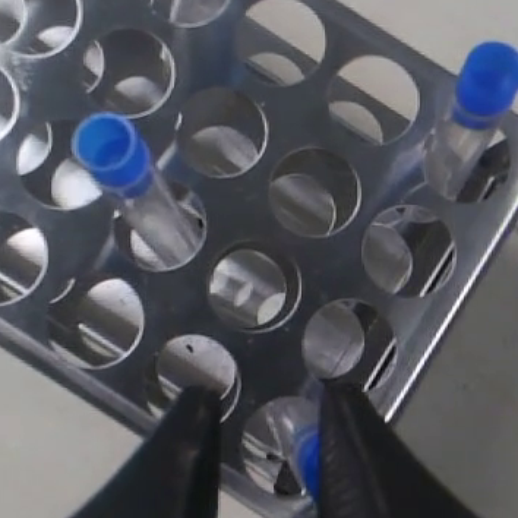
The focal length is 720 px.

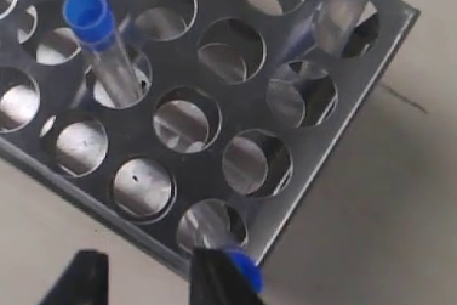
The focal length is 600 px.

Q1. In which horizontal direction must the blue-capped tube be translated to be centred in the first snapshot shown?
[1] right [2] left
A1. [2] left

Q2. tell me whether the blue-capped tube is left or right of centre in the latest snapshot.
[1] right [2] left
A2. [2] left

